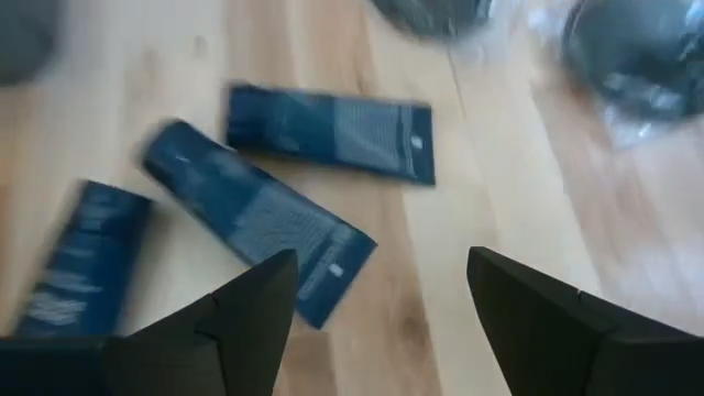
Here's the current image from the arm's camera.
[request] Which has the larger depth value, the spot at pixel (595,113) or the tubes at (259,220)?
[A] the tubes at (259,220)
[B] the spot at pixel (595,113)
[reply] B
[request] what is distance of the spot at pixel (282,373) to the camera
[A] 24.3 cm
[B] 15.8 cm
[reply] B
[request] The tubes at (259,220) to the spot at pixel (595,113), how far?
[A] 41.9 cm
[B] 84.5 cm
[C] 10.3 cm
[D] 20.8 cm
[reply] D
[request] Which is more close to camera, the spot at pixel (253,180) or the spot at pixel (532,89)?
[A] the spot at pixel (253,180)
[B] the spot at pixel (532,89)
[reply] A
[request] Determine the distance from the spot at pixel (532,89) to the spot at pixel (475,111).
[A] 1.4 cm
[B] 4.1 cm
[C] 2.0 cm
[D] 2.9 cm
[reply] B
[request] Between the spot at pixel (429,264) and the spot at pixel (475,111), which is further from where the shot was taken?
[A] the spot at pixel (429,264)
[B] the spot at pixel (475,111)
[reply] B
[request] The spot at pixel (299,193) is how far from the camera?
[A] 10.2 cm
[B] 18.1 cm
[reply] B
